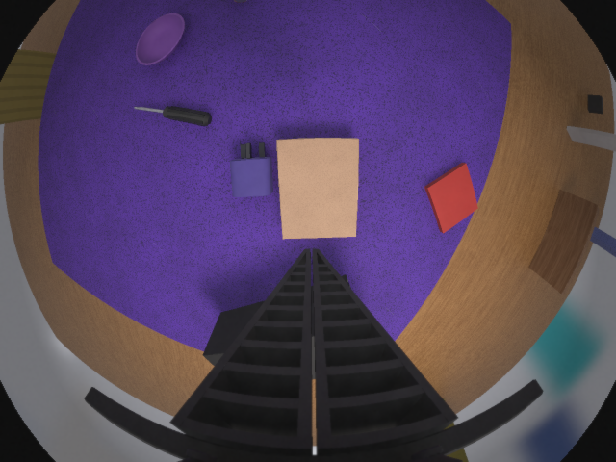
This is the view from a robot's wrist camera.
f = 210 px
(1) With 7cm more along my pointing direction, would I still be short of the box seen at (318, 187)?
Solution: yep
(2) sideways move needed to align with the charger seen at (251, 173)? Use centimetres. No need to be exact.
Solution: Lining my fingers up with the charger seen at (251, 173) takes a sideways move of 6cm left.
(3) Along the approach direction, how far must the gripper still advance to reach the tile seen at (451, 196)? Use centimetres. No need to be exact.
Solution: Projected onto the approach axis, the distance from the fingertips to the tile seen at (451, 196) comes to 13cm.
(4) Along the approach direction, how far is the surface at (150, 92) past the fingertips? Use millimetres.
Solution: The forward offset of the surface at (150, 92) from the gripper's fingertips along the tool axis is 130mm.
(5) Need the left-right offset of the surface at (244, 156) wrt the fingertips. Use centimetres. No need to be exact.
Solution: The side offset from the fingertips to the surface at (244, 156) works out to 8cm left.
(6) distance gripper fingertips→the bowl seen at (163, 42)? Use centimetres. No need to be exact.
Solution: Distance from the claw tips to the bowl seen at (163, 42) is estimated at 34cm.
